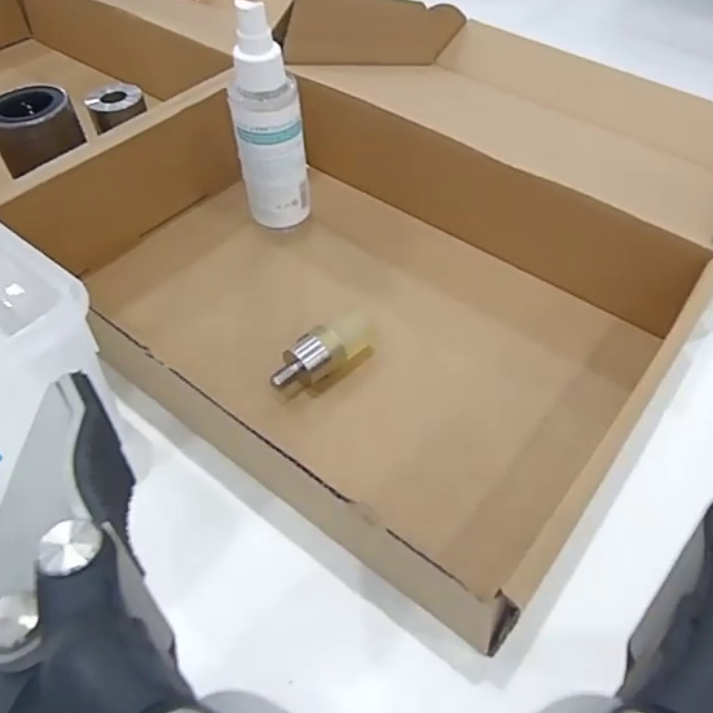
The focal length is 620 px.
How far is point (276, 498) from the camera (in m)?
0.29
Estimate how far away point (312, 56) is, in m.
0.45
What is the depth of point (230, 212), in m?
0.42
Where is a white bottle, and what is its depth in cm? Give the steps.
Pixel: (267, 118)
Edges: (247, 0), (284, 228)
Apparent span = √((284 - 247)² + (228 - 0)²) = 231 px
True span ≈ 13.6 cm
Depth = focal length × true span / apparent span = 620 × 13.6 / 231 = 36.5 cm
